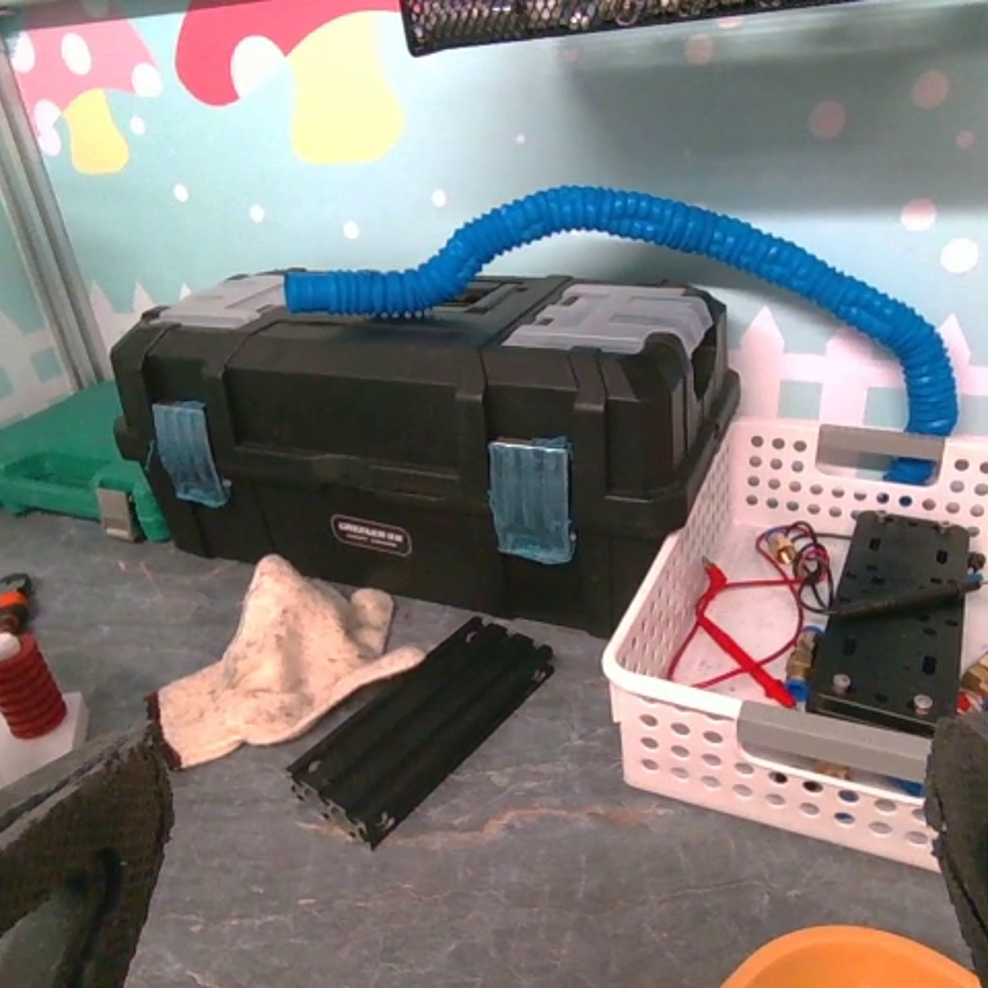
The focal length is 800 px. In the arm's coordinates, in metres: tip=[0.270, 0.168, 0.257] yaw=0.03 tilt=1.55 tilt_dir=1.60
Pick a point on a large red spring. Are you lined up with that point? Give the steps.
Large red spring: pixel (21, 684)
Spot straight below the gripper: below the picture
Error right in the picture ≈ -0.267 m
Error up in the picture ≈ 0.234 m
Picture right, in the arm's axes = (cos(yaw), sin(yaw)) = (cos(0.03), sin(0.03)) = (1.000, 0.030)
Picture up, in the arm's axes = (-sin(yaw), cos(yaw)) = (-0.030, 1.000)
Move = error right × picture right + error up × picture up = -0.267 × (1.000, 0.030) + 0.234 × (-0.030, 1.000) = (-0.274, 0.226) m
Goal = tip + move = (0.270, 0.168) + (-0.274, 0.226) = (-0.004, 0.394) m
Length of the move = √((-0.274)² + 0.226²) = 0.355 m
Lined up (within 0.02 m)? 0.355 ≥ 0.02, so no
